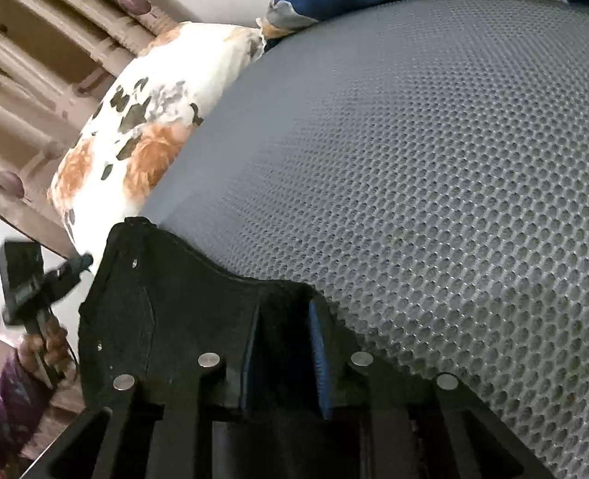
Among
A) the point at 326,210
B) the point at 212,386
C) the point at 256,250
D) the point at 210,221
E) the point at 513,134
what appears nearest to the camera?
the point at 212,386

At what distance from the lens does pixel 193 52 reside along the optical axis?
0.453 metres

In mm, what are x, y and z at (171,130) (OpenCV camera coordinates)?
(-215, -191, 440)

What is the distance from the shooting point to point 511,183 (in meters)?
0.088

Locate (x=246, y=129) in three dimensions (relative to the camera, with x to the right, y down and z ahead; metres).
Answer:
(-0.051, -0.117, 0.284)

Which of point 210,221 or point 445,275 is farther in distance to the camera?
point 210,221

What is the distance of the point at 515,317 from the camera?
0.069 m

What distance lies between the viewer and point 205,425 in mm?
55

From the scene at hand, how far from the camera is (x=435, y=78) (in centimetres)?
13.7

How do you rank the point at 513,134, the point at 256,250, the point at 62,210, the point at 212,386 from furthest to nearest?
the point at 62,210 → the point at 256,250 → the point at 513,134 → the point at 212,386

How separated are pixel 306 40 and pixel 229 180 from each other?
0.776 ft

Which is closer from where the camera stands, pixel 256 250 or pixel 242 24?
pixel 256 250

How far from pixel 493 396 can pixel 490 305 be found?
0.031 m

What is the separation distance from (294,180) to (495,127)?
123 mm

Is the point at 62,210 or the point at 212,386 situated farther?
the point at 62,210

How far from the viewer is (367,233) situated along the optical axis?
0.124m

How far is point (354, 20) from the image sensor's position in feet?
0.833

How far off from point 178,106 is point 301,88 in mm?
306

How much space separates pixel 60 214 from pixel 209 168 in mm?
527

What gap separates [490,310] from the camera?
7.7cm

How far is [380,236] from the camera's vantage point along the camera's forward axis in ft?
0.391

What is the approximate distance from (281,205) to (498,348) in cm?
14.0

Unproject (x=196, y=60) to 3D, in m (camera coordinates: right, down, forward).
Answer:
(-0.187, -0.342, 0.444)
